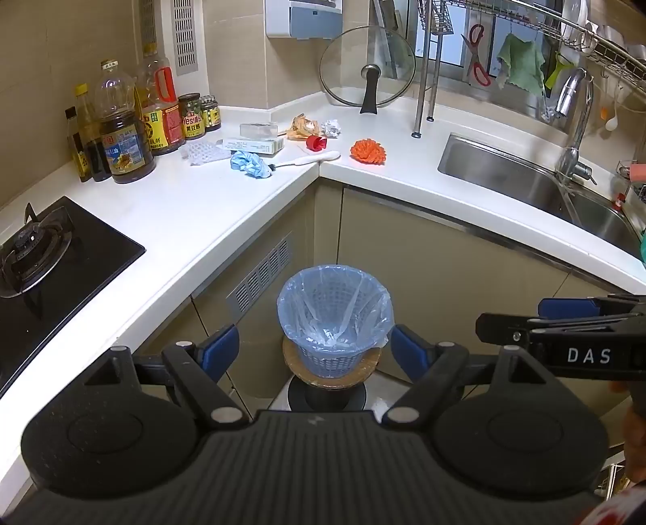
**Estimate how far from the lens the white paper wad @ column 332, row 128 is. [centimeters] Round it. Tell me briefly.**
Its depth is about 70 centimetres.

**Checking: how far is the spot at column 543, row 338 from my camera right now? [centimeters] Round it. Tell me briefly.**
It's about 11 centimetres away.

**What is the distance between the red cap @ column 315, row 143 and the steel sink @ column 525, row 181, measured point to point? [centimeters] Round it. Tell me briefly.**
I'd say 70 centimetres.

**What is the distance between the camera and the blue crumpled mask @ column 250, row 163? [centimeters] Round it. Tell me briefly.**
Roughly 56 centimetres from the viewpoint.

